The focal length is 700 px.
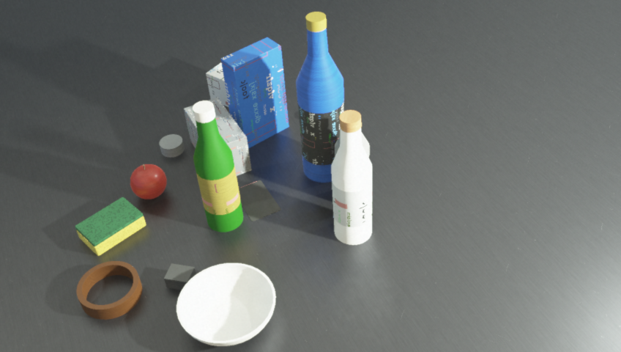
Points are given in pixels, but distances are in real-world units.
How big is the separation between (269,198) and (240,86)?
0.199 meters

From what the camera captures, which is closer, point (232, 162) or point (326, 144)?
point (232, 162)

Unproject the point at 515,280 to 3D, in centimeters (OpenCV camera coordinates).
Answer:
(30.4, 15.4, 103.5)

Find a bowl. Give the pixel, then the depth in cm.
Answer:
(226, 304), 102.7 cm

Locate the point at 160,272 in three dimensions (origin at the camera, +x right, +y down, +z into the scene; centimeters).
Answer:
(-23.2, 14.9, 108.6)

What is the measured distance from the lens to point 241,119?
4.086ft

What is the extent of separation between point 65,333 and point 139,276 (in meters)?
0.135

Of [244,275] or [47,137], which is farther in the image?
[47,137]

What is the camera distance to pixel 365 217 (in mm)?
1074

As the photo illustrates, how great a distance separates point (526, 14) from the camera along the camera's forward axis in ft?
5.221

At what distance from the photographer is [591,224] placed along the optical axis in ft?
3.634

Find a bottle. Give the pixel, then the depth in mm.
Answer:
[351, 183], 1017 mm

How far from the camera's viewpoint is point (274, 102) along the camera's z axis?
127.7cm

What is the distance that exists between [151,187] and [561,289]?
2.186 ft

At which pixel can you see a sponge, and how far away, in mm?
(110, 226), 1127 mm

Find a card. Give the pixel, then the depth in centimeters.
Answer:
[257, 201], 118.9 centimeters

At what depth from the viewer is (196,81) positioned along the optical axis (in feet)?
4.820

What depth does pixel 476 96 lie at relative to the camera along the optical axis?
1.374 m

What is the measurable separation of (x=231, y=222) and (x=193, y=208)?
0.091m

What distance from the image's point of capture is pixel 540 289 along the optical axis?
102.0 centimetres

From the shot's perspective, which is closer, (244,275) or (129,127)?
(244,275)
